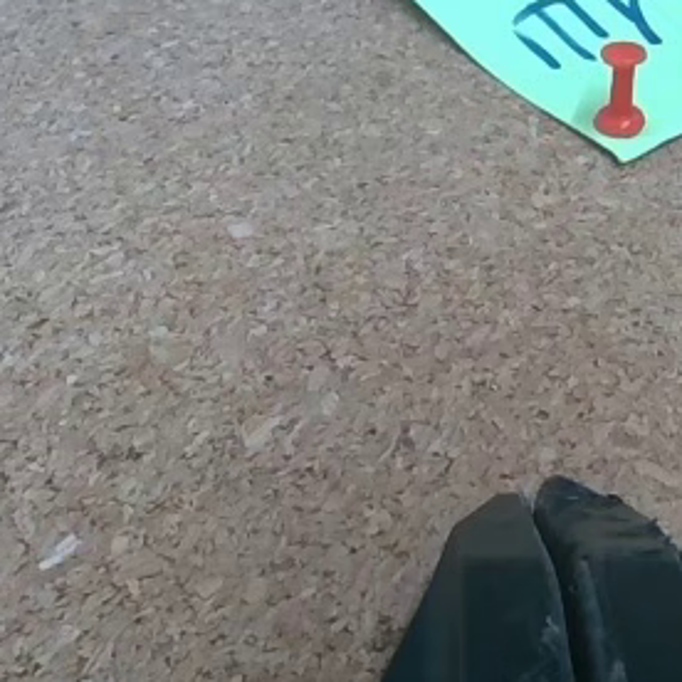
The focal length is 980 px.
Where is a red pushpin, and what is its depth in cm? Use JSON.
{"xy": [621, 119], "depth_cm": 15.2}
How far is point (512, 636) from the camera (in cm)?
7.1
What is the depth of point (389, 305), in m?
0.127
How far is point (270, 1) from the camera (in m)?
0.173
